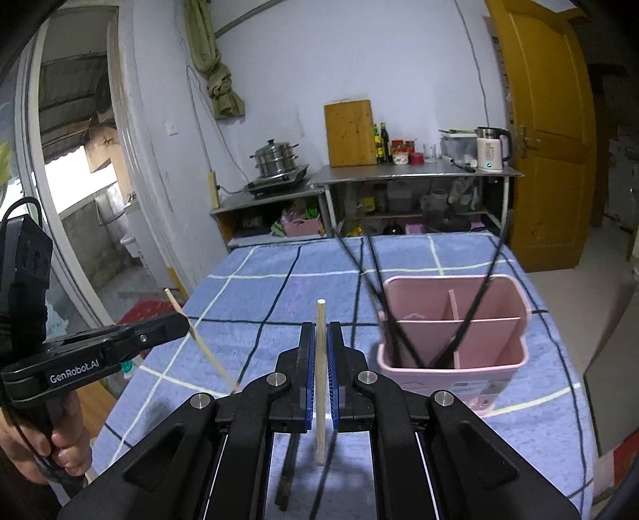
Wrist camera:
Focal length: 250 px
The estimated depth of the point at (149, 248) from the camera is 65 in.
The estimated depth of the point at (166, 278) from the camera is 69 in.
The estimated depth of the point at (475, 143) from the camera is 41 in.
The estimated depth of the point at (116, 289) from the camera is 91 in.
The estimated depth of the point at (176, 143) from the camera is 43 in.
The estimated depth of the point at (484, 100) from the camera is 41 in.
